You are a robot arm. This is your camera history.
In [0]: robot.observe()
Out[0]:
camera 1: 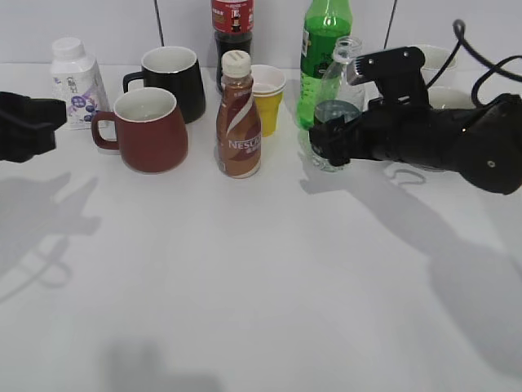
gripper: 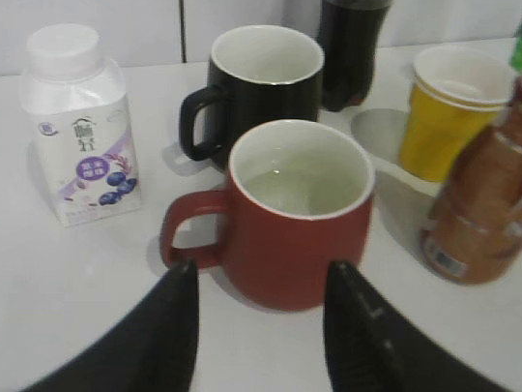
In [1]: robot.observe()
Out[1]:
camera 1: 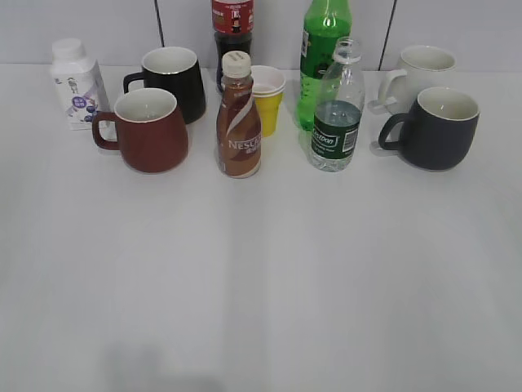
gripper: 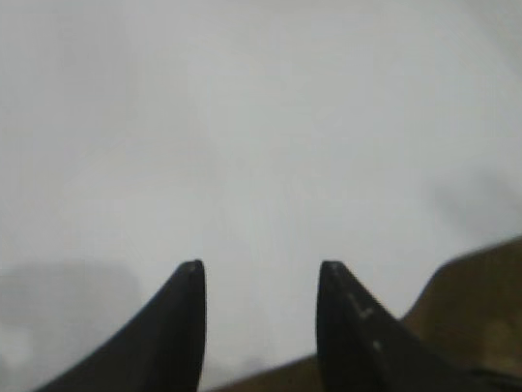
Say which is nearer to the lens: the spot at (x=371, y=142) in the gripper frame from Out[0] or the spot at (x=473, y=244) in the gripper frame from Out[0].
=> spot at (x=473, y=244) in the gripper frame from Out[0]
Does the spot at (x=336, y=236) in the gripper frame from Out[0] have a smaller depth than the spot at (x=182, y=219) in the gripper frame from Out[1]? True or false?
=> true
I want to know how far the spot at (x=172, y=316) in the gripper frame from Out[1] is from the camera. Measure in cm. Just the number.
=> 9.0
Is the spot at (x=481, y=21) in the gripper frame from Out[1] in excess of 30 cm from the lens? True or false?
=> true
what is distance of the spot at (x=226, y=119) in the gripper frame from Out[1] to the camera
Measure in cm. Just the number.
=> 32.7
